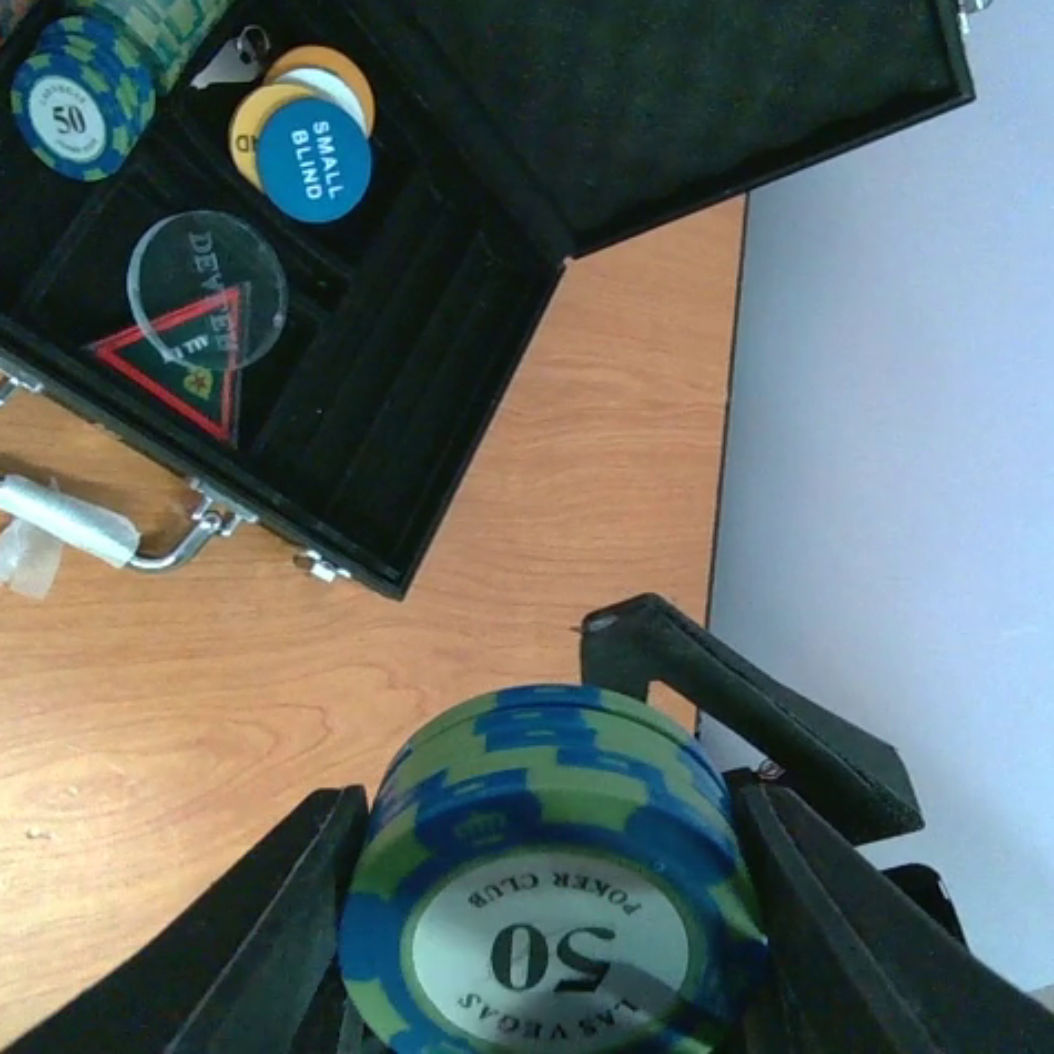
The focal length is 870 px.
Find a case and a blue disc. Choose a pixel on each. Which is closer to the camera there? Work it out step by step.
Case: at (560, 120), depth ~ 40.8 cm
Blue disc: at (313, 149), depth ~ 35.7 cm
Comparison: 35.7 < 40.8
Closer to the camera: blue disc
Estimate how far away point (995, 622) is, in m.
0.607
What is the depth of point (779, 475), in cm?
71.2
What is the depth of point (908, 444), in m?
0.643
